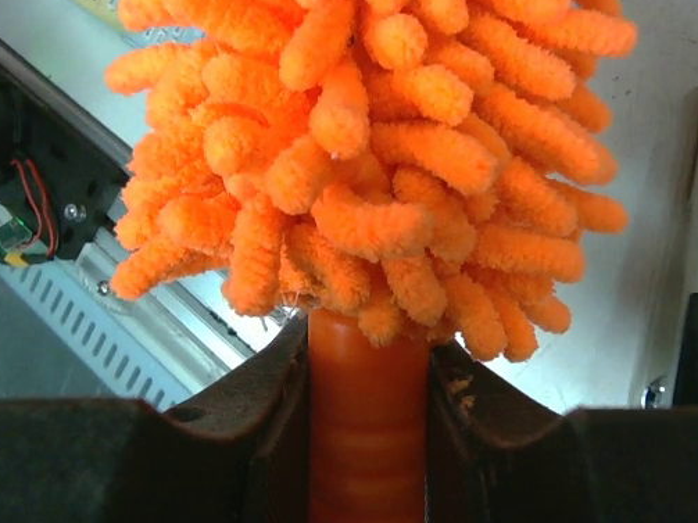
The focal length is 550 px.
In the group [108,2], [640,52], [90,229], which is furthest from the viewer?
[90,229]

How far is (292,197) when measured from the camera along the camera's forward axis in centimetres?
8.0

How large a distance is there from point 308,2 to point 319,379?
0.065 m

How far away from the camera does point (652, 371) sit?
0.226 metres

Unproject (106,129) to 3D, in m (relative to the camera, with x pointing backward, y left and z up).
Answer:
(-0.349, 0.152, 0.083)

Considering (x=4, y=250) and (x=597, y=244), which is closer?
(x=597, y=244)

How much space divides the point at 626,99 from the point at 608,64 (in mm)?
17

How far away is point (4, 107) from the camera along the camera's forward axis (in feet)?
1.134

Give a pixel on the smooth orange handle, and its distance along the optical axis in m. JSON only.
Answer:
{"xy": [367, 443], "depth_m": 0.103}

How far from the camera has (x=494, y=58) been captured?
90 mm

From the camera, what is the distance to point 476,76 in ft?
0.285

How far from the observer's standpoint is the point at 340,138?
0.252 feet

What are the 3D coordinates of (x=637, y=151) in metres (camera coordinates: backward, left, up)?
(-0.230, -0.125, 0.047)

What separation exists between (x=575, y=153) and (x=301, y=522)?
0.080m

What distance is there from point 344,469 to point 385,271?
0.132 feet

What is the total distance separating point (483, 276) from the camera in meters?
0.103

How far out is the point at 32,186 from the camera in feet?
1.158
